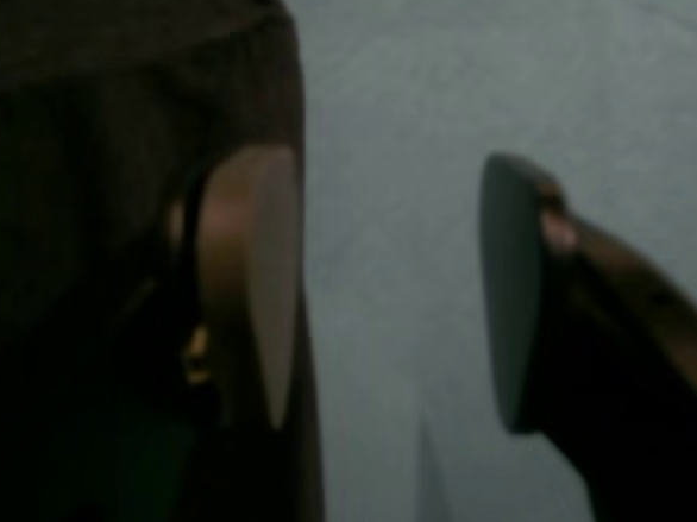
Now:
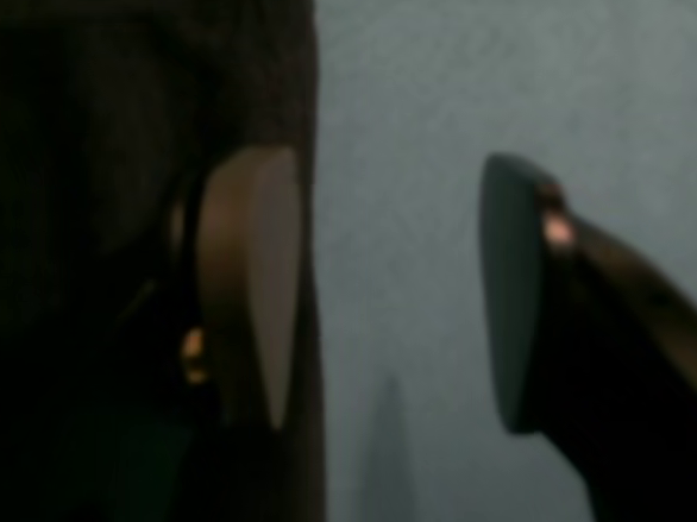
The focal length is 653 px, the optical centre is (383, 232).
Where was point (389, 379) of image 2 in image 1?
[383, 385]
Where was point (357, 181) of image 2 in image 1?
[345, 200]
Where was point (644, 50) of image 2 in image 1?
[620, 61]
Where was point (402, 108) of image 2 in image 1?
[385, 132]
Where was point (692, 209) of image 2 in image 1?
[681, 211]
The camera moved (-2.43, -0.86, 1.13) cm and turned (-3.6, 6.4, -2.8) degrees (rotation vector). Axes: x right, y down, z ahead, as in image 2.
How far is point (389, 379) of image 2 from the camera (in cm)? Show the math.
Same point in image 1: (383, 385)
Lens distortion: small
With the camera's turn undone = (383, 385) rotated by (3.6, -6.4, 2.8) degrees = (304, 341)
Parallax in x = 304 - 389 = -85 px
Pixels from centre = 304 - 383 = -79 px
Depth = (focal length * move right - pixels from centre * move ahead) / parallax = (653 * (-2.43) - (-79) * 1.13) / (-85) = (-1586.79 - (-89.27)) / (-85) = -1497.52 / (-85) = 17.6 cm
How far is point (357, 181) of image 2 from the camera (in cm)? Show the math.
Same point in image 1: (345, 200)
Lens distortion: small
With the camera's turn undone = (345, 200) rotated by (3.6, -6.4, 2.8) degrees = (273, 154)
Parallax in x = 273 - 357 = -84 px
Pixels from centre = 273 - 383 = -110 px
Depth = (focal length * move right - pixels from centre * move ahead) / parallax = (653 * (-2.43) - (-110) * 1.13) / (-84) = (-1586.79 - (-124.3)) / (-84) = -1462.49 / (-84) = 17.4 cm
